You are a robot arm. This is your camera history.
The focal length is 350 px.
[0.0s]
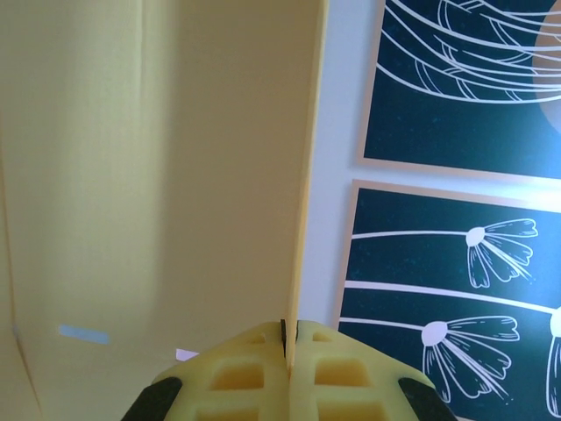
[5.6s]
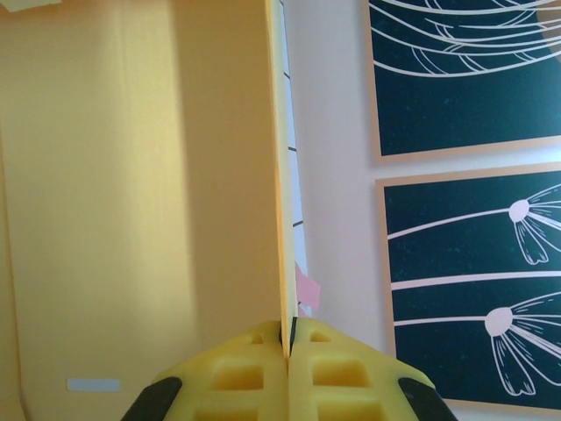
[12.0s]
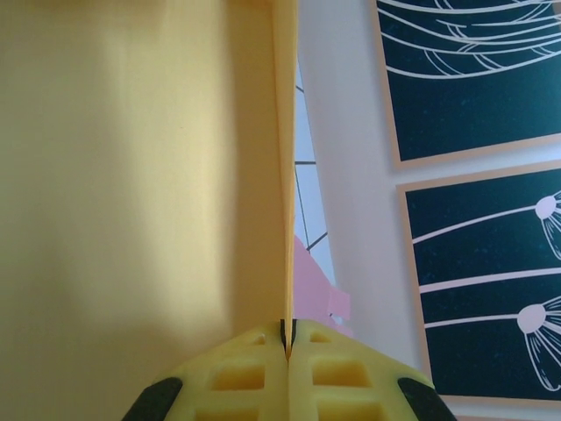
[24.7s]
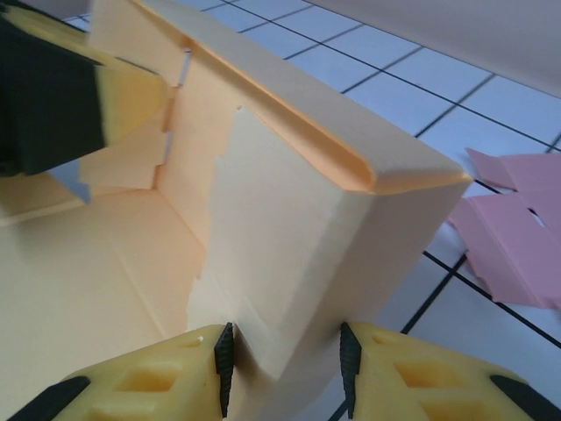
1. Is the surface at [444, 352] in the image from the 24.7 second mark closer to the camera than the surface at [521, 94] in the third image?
Yes.
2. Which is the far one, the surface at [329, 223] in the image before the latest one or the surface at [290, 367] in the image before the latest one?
The surface at [329, 223] in the image before the latest one.
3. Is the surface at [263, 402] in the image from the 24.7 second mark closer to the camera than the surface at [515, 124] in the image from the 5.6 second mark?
Yes.
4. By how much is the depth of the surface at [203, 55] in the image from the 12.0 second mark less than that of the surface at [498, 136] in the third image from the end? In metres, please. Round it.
0.32 m.
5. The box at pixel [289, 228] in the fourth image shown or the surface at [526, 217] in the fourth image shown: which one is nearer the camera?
The box at pixel [289, 228] in the fourth image shown.
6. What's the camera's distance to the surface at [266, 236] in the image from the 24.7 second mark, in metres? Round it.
Roughly 0.08 m.
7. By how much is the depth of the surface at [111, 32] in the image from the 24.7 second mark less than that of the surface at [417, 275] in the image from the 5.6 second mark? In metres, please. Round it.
0.34 m.
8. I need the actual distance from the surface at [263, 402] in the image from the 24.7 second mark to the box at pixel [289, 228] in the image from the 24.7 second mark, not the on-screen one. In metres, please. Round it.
Roughly 0.06 m.
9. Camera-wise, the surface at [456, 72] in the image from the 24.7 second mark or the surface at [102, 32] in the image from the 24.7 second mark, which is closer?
The surface at [102, 32] in the image from the 24.7 second mark.
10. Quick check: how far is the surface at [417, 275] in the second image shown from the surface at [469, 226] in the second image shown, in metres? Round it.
Roughly 0.10 m.
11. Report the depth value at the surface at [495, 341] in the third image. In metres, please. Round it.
Roughly 0.48 m.
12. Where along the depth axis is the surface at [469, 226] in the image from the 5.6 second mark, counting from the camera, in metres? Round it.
Roughly 0.46 m.
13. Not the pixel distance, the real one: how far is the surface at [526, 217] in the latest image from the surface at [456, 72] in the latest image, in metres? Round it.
Roughly 0.24 m.
